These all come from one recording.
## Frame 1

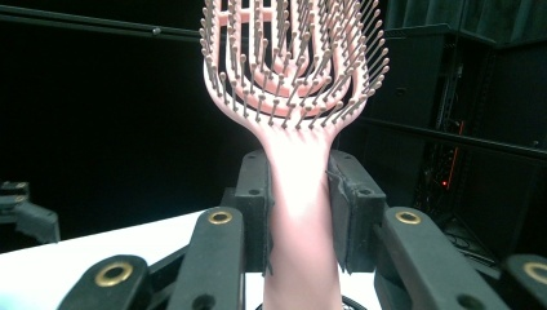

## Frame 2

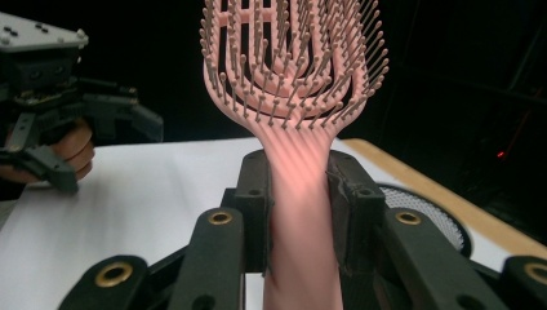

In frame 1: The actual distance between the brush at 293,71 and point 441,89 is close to 69.8 in.
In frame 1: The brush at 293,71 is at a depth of 3.5 in.
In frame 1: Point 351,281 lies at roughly 13.9 in from the camera.
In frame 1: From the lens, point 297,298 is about 3.4 in away.
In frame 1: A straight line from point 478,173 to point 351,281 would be 61.0 in long.
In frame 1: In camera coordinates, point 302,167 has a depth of 3.6 in.
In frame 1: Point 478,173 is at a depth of 59.7 in.
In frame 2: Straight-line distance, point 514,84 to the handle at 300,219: 75.7 in.
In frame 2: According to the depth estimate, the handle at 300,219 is 3.5 in from the camera.
